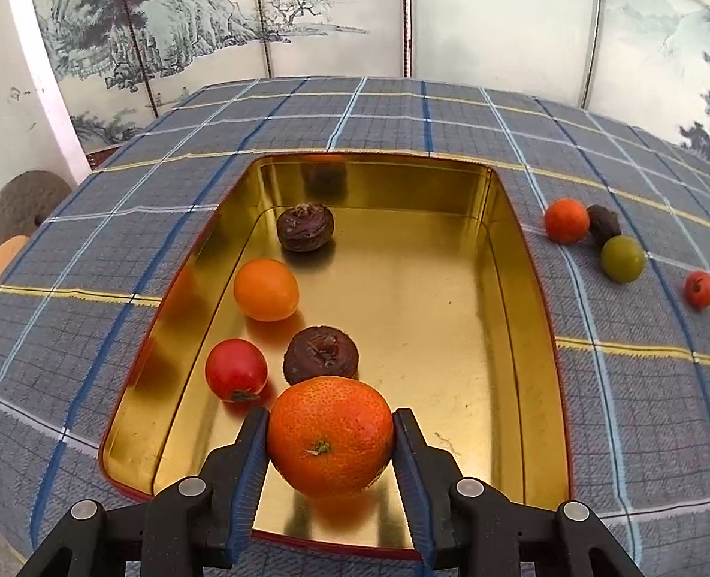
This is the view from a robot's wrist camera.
is the spot at pixel 138,536 nearer to camera compared to the spot at pixel 390,11
Answer: Yes.
camera-to-spot at pixel 224,79 minus camera-to-spot at pixel 445,231? Report lengths in centimeters. Roughly is fine.
Answer: About 81 cm.
the depth at the spot at pixel 591,444? Report lengths in centimeters. Roughly is fine.
Answer: About 15 cm.
If you stretched a string from the spot at pixel 548,529 straight to the spot at pixel 432,142, how long would it be? Report lengths in centimeters. Roughly is fine.
Answer: About 38 cm.
depth of the spot at pixel 432,142
Report lengths in centimeters. Roughly is fine.
Answer: About 37 cm.
